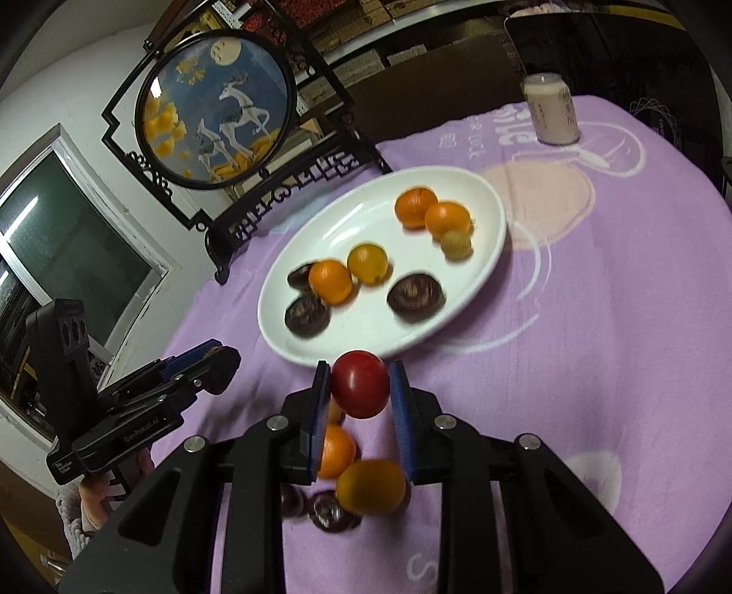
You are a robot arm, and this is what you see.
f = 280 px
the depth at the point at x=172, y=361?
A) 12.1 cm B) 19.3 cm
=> B
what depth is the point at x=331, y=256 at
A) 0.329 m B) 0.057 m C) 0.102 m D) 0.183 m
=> A
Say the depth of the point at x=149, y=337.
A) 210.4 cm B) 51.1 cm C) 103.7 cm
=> C
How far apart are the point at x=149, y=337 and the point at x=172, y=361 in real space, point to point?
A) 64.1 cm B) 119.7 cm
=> B
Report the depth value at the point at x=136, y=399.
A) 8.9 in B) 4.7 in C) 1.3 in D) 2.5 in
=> B
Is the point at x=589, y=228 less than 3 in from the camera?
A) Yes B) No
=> B
